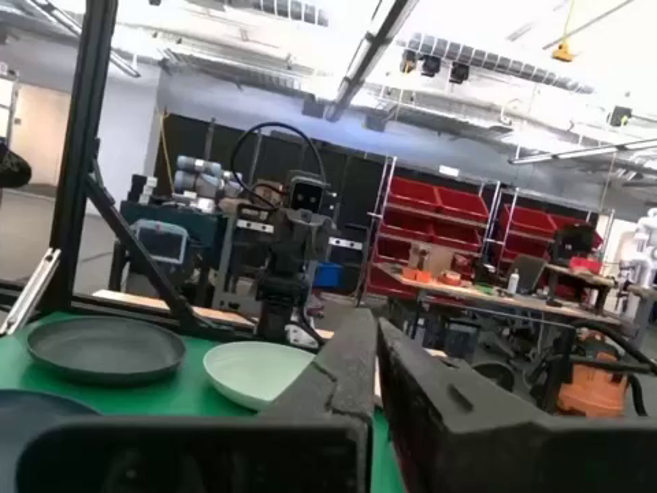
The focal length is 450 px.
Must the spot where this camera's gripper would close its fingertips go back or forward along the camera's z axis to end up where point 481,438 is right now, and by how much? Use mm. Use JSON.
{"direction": "back", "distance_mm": 60}

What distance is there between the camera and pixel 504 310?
3301 millimetres

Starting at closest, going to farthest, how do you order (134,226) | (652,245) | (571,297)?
(134,226)
(652,245)
(571,297)

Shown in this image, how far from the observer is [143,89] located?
14.309 feet

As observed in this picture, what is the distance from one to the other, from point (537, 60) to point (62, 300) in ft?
13.178

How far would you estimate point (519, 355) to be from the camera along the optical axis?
3.610 metres

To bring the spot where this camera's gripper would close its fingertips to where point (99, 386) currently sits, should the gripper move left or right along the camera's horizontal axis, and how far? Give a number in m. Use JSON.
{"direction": "left", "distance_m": 0.271}

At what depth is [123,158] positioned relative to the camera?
13.888ft

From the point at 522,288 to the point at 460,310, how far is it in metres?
0.650

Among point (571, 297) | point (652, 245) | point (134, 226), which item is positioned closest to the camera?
point (134, 226)

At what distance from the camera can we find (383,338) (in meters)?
0.090

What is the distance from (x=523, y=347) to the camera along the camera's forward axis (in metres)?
3.595

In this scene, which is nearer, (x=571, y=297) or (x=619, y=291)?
(x=619, y=291)

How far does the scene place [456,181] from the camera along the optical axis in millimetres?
4260

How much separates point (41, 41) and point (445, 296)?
171.47 inches

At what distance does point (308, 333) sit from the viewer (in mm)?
778

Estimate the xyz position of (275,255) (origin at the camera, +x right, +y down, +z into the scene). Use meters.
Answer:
(-0.087, 0.015, 0.727)

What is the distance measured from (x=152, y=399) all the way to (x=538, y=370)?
10.478ft

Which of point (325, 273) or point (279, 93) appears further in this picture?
point (279, 93)

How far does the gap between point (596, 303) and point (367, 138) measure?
271.6cm

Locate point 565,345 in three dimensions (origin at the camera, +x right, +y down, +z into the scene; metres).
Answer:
(1.592, 0.666, 2.957)

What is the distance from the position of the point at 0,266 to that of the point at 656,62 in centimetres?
539.9

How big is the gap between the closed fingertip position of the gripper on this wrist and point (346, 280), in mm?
3786

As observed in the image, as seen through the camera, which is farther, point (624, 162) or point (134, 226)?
point (624, 162)

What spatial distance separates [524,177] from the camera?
5.030 metres

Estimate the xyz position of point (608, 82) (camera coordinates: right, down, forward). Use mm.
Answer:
(2364, -1381, 3727)

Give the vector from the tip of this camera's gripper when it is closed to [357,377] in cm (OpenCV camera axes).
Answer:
(-0.5, 0.2, -3.9)
